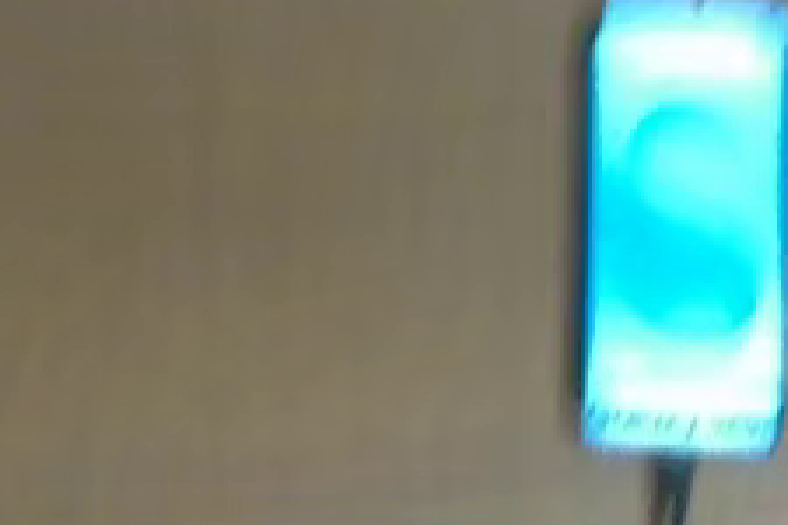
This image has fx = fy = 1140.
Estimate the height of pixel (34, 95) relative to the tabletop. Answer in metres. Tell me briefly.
Pixel (34, 95) is 0.000 metres above the tabletop.

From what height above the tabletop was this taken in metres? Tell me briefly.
The lens's height over the tabletop is 0.404 metres.

